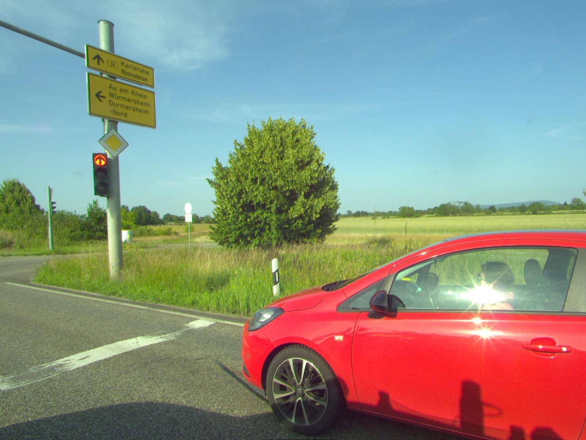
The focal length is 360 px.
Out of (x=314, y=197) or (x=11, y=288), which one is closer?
(x=11, y=288)

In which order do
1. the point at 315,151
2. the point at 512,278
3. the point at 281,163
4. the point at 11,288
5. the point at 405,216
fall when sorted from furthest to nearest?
the point at 405,216
the point at 315,151
the point at 281,163
the point at 11,288
the point at 512,278

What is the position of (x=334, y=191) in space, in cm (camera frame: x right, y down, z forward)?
(211, -137, 1813)

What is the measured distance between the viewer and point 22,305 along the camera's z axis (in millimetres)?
7320

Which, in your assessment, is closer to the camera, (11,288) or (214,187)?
(11,288)

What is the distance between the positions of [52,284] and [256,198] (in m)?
9.39

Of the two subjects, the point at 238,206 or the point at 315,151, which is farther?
the point at 315,151

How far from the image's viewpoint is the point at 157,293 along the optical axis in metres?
8.02

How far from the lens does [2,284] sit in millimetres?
10152

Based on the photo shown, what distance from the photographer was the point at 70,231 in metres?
28.5

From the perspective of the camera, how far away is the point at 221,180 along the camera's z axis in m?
18.1

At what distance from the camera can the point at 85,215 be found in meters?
30.6

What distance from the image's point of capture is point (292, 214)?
17185 millimetres

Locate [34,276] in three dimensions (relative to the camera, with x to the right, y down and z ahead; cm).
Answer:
(-824, 172, 1164)

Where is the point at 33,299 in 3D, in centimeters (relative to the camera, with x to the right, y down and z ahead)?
(-576, 168, 808)

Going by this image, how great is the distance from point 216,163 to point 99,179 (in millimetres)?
8767

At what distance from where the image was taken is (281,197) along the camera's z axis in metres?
17.1

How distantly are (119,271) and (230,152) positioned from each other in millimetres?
9841

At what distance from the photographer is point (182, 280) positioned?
8732 millimetres

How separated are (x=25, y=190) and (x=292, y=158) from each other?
119 ft

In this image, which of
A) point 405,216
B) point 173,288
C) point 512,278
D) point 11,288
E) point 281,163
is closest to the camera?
point 512,278

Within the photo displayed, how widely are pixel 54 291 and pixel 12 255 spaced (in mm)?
15735

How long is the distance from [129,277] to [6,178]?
39919 millimetres
